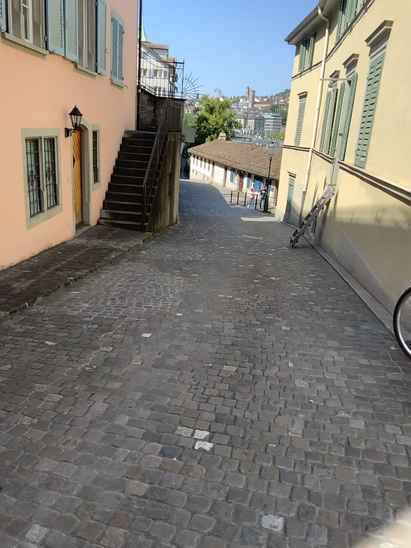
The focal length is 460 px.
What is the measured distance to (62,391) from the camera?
2.97 metres

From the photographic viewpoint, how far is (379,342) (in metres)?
4.02

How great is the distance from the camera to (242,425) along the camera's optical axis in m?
2.68

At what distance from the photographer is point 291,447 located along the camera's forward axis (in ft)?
8.18

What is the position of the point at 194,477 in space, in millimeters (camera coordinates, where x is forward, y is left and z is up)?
(2215, 56, -992)

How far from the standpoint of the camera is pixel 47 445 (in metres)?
2.40

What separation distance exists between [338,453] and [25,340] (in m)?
2.62

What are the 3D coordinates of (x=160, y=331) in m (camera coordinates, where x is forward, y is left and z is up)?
(4.12, 0.41, -0.53)

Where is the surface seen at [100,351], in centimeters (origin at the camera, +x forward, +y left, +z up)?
(367, 85, -63)

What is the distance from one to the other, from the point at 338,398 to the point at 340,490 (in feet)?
3.00

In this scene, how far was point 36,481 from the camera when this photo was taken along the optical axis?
213 centimetres

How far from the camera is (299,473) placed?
2.29 m

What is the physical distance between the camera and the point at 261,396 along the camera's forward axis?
9.97ft

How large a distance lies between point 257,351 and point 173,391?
0.98m

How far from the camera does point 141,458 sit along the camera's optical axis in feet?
7.69

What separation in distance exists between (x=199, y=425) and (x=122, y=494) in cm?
68

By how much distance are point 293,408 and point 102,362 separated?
1465mm
